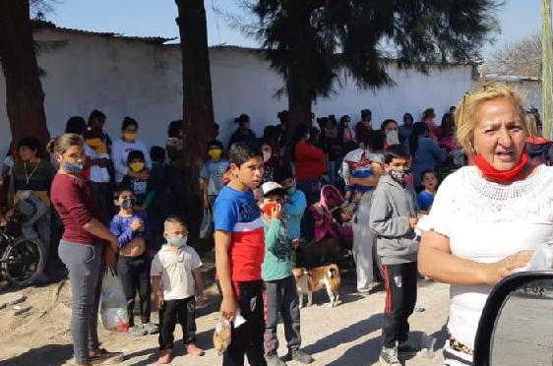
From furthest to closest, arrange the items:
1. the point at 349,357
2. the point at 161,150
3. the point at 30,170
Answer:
the point at 161,150
the point at 30,170
the point at 349,357

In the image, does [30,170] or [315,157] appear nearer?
[30,170]

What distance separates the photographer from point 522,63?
56.5 metres

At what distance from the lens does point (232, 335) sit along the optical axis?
4.17m

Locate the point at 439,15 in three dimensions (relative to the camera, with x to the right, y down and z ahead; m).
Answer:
(2.53, -2.61, 10.21)

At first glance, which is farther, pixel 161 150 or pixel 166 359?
pixel 161 150

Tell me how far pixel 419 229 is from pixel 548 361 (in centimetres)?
71

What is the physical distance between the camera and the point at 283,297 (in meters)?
5.40

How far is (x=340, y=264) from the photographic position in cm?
882

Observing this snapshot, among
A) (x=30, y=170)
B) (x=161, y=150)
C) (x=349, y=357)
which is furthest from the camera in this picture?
(x=161, y=150)

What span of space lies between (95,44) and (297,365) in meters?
8.13

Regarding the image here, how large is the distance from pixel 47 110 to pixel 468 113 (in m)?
9.44

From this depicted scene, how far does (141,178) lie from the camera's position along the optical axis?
8.00 meters

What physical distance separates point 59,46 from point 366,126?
686 centimetres

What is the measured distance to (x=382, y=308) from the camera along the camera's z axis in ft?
22.9

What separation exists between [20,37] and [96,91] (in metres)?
3.41

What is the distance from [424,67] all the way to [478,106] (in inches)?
355

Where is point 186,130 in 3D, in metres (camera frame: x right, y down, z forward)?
(-1.39, -0.82, 10.40)

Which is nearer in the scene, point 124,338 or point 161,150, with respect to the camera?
point 124,338

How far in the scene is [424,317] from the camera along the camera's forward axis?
6515 mm

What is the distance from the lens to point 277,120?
49.5 ft

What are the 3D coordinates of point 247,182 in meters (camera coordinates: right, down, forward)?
(-0.19, 0.00, 4.29)

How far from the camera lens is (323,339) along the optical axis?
6.04 metres
